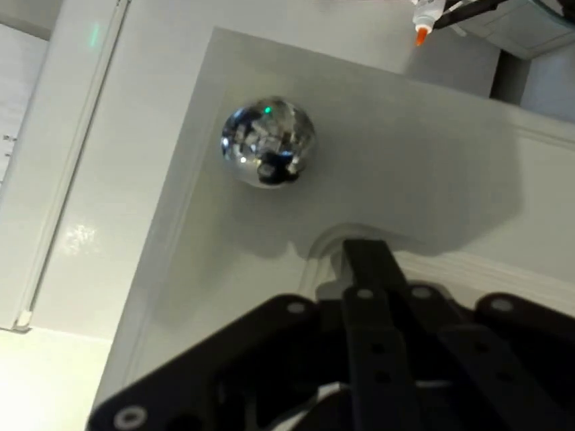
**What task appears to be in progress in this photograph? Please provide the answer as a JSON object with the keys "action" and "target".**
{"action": "reaching with a gripper", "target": "shiny silver ball-like object"}

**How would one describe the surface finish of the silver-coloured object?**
Its surface is smooth and mirror-like, showing reflections of the surroundings.

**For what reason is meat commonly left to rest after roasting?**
Meat is rested so that it retains more of its juices when it is carved.

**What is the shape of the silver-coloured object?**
Round, like a ball

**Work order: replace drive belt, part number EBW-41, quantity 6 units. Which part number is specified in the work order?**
The part number specified in the work order is EBW-41.

**So how far away from us is the chrome knob near x=269, y=142 in this picture, in cm? Return JSON.**
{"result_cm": 17}

